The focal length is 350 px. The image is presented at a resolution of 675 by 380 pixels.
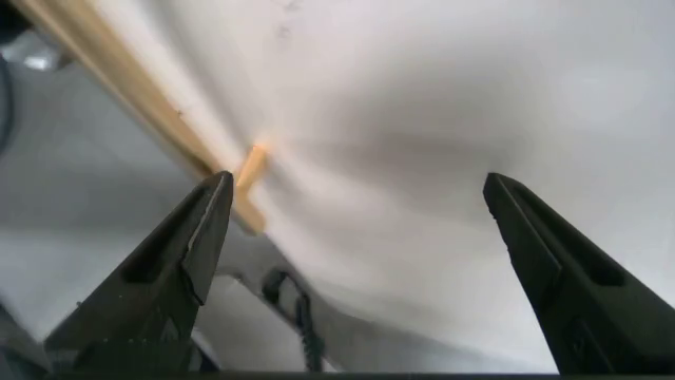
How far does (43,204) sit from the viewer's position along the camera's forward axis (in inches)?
24.86

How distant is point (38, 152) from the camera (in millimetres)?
585

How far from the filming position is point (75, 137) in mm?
616

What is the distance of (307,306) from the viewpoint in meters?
0.685

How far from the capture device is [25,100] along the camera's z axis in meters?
0.541

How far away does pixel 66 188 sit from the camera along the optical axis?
646mm

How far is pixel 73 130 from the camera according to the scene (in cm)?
60.9

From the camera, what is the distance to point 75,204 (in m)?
0.672
